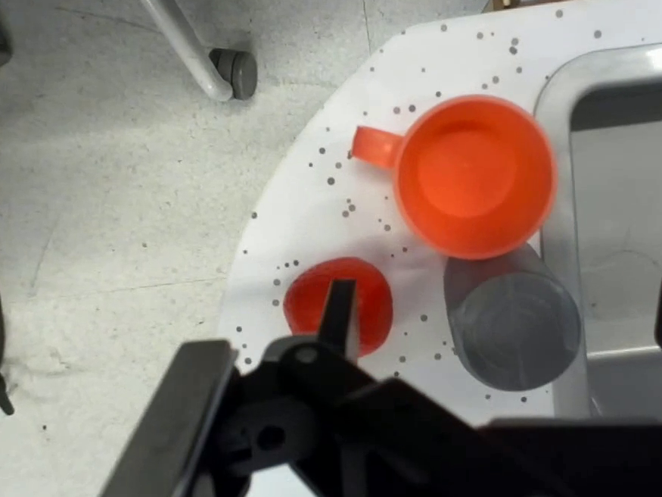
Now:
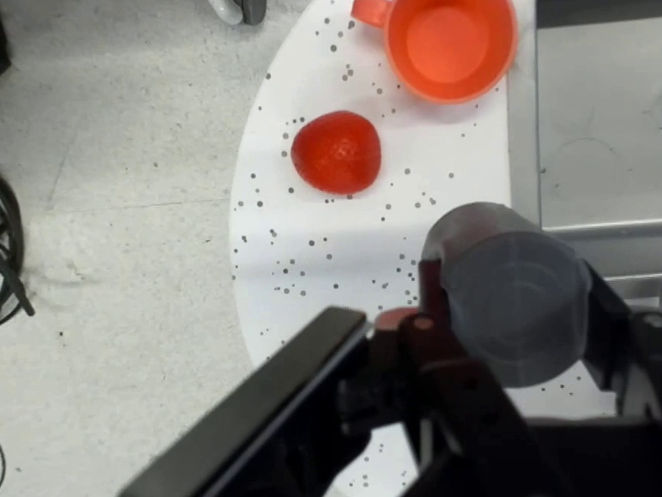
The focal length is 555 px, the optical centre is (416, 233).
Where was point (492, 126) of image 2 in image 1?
hidden
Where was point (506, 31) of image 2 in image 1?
[539, 166]
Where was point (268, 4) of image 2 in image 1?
[259, 77]
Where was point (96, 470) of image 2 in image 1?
out of view
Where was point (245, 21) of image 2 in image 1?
[235, 96]
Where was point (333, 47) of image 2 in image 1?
[330, 180]
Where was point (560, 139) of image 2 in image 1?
[595, 253]
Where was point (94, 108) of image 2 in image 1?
[78, 189]
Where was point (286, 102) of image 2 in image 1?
[276, 244]
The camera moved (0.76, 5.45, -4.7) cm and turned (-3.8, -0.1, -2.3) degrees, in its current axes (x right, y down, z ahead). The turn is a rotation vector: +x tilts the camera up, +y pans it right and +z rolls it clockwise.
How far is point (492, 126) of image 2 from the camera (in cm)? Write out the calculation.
Match in image 1: hidden, so can't triangulate
Depth ≈ 28.8 cm
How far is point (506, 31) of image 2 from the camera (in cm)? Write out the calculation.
Match in image 1: (539, 166)
Lens distortion: small
Without the rotation = (539, 166) rotated by (3.8, 0.1, 2.3) degrees = (545, 133)
Disparity in y = 133 - 31 = 102 px
Pixels from centre = 133 - 233 = -100 px
Depth = (focal length × move down - pixels from centre × move ahead) / disparity = (555 × 5.45 - (-100) × (-4.7)) / 102 = (3024.75 - 470) / 102 = 2554.75 / 102 = 25.0 cm
